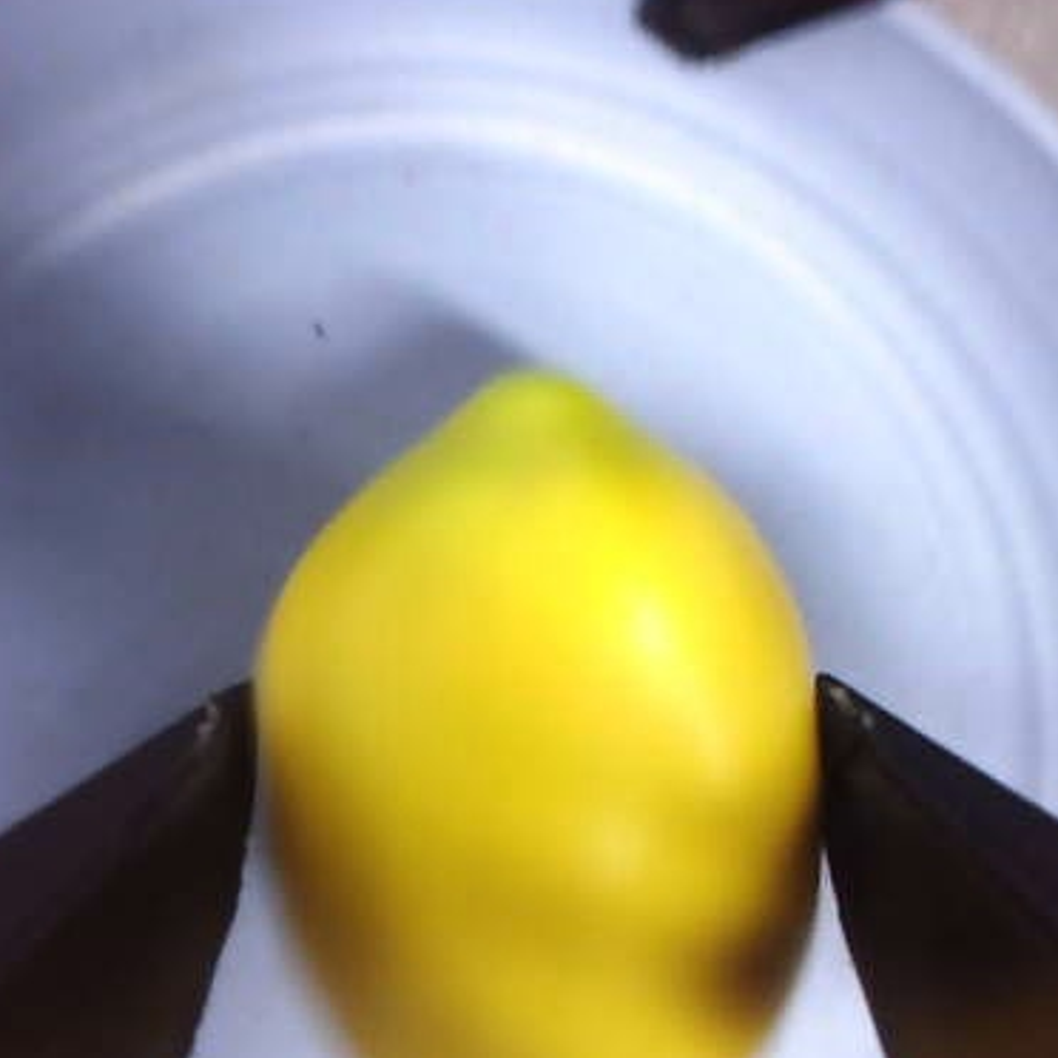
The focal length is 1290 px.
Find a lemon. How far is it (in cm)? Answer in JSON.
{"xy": [541, 703], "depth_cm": 10.3}
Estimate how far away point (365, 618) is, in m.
0.112
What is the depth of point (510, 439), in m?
0.118
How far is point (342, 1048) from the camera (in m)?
0.119
